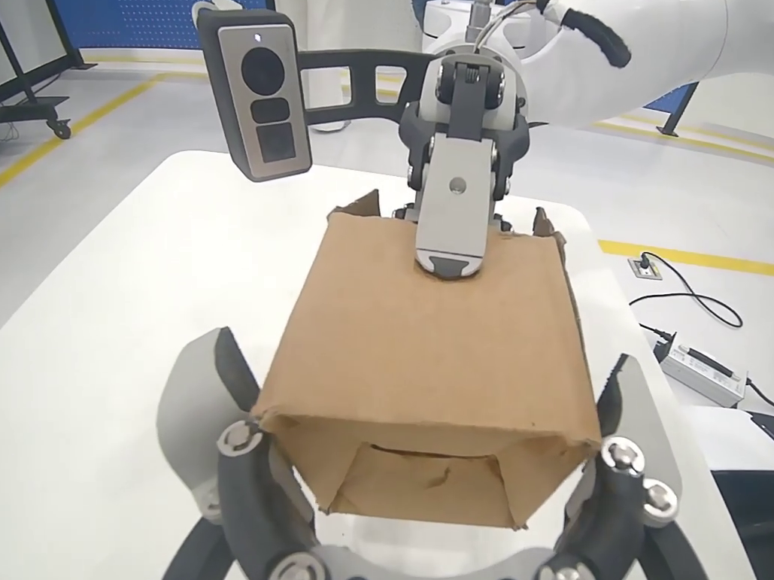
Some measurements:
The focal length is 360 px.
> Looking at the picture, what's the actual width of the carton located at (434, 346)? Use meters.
About 0.080 meters across.
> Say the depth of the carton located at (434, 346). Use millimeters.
94 millimeters.
